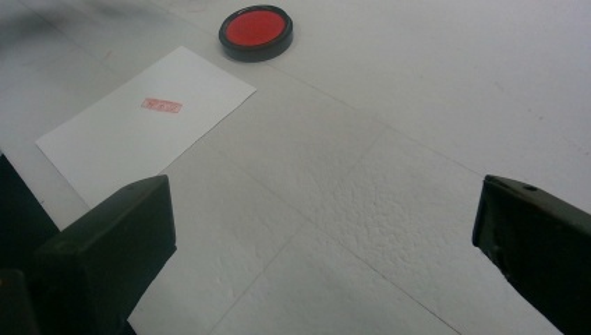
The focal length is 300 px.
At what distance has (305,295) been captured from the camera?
6.45 inches

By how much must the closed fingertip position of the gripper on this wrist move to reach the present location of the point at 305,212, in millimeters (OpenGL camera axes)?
(-2, -22, -77)

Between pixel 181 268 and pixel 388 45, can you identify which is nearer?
pixel 181 268

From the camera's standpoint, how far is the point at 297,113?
23.4cm

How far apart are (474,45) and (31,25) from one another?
1.489ft

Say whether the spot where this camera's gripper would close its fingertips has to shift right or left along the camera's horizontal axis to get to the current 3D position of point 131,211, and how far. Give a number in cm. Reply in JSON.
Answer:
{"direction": "left", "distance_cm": 4.7}

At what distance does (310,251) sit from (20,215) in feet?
0.665

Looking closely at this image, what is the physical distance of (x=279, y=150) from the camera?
0.711 ft

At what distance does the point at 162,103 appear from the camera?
252 mm

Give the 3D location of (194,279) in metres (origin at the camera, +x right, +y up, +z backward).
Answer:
(-0.058, -0.065, -0.173)

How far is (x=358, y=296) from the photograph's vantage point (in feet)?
0.529

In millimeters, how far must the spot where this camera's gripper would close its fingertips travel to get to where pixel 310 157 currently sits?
100

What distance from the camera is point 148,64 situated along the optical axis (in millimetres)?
281

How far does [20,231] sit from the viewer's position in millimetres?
202

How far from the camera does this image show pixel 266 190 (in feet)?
0.657

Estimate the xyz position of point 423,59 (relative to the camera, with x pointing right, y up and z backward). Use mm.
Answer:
(108, 91, -255)

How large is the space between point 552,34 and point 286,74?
231 millimetres

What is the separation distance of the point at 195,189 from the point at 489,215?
0.172 metres

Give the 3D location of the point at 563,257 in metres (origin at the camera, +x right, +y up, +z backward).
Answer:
(0.057, -0.019, -0.064)

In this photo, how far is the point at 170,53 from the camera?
0.288m

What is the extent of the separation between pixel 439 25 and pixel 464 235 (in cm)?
20.1

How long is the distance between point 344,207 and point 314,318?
6.6cm

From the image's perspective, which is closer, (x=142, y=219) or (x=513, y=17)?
(x=142, y=219)

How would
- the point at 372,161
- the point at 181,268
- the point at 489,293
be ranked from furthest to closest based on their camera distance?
the point at 372,161, the point at 181,268, the point at 489,293

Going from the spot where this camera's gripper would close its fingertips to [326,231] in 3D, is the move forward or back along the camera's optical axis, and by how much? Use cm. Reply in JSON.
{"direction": "forward", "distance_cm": 7.0}

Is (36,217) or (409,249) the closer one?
(409,249)

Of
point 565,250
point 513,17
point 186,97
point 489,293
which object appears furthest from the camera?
point 513,17
